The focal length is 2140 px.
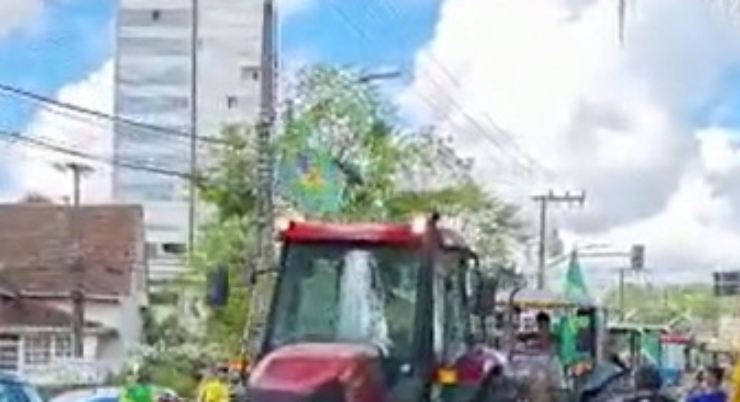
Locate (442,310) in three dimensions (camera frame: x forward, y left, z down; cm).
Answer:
(1592, -54, 82)

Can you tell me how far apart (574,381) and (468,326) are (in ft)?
34.8

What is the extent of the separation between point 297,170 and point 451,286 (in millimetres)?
25866

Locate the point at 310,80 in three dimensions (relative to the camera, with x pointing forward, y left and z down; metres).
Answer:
(45.13, 1.25, -2.54)

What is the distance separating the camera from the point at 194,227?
48.8 metres

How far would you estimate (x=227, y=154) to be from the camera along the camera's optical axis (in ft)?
145

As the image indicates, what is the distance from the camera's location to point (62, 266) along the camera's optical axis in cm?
6865

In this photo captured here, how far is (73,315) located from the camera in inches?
2417

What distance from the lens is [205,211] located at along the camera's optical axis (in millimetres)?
47473

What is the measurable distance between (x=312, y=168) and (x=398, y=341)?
25.5 meters

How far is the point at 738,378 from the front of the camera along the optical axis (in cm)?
1061

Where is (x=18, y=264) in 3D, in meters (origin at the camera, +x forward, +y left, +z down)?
(68.65, 11.36, 2.05)

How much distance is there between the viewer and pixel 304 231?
16.0m

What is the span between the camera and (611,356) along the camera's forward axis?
32447 mm

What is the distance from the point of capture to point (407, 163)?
1830 inches
